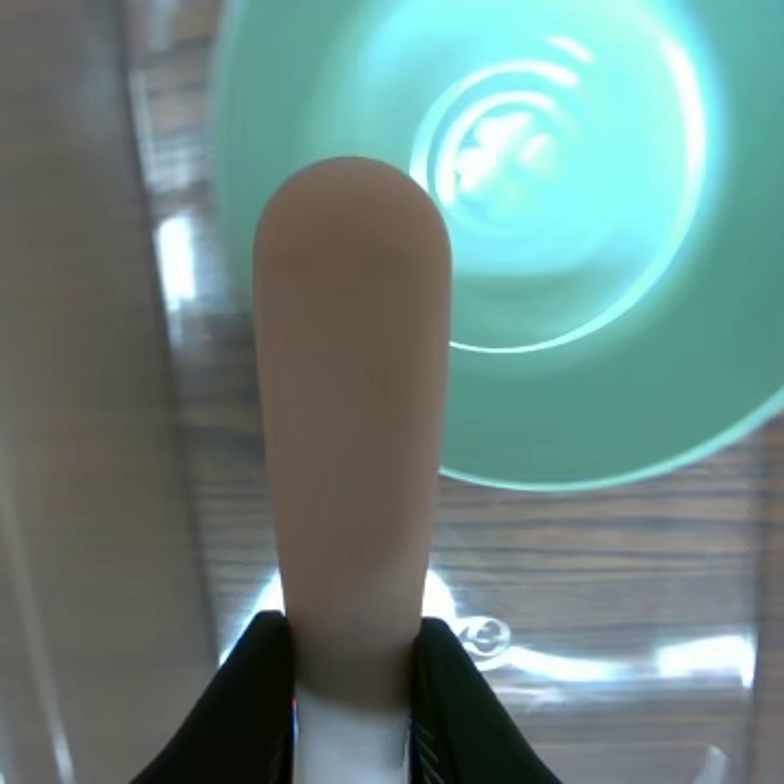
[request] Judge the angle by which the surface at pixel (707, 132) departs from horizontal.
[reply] About 56 deg
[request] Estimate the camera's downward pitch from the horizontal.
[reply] About 75 deg
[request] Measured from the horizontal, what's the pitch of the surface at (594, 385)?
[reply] About 71 deg
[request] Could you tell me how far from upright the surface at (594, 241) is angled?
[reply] About 80 deg
